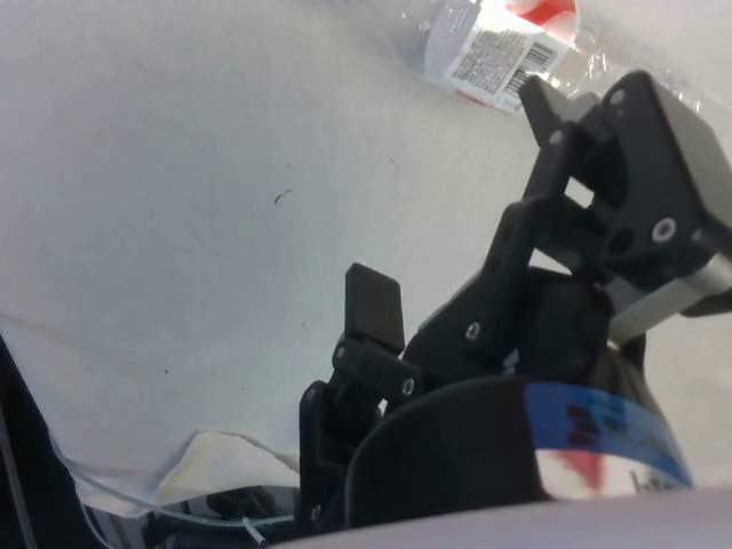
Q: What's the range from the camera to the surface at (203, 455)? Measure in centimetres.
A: 66.3 centimetres
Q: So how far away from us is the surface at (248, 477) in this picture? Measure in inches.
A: 26.5 inches
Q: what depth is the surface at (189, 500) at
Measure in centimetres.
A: 71.6 centimetres
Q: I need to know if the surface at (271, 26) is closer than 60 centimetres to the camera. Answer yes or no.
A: Yes
